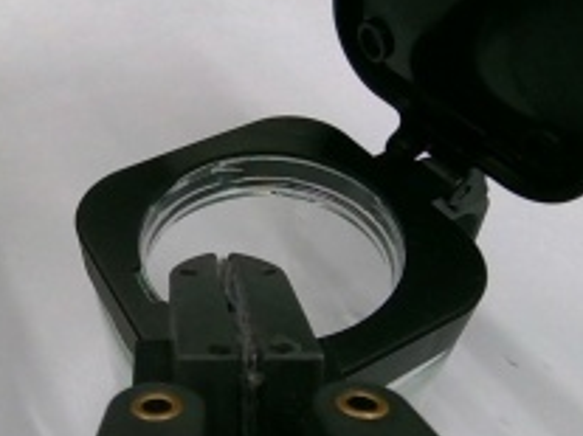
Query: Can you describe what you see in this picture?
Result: My dark gripper fingers are in front of a black, rounded-corner frame with a round clear opening and a raised black lid, all on a pale surface.
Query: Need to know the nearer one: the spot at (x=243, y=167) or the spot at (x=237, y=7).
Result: The spot at (x=243, y=167)
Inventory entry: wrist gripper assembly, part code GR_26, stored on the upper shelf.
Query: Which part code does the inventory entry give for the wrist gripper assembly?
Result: Part code GR_26
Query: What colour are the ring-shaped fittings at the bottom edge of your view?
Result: They are a brassy gold colour.
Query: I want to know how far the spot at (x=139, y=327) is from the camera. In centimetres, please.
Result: Approximately 9.4 cm
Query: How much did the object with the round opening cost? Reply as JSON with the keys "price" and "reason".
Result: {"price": null, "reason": "The photo doesn't show what the object cost, so I can't tell."}
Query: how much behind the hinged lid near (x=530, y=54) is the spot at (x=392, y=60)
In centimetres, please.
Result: Approximately 2.7 cm
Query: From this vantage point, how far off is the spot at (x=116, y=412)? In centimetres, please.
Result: Approximately 6.6 cm
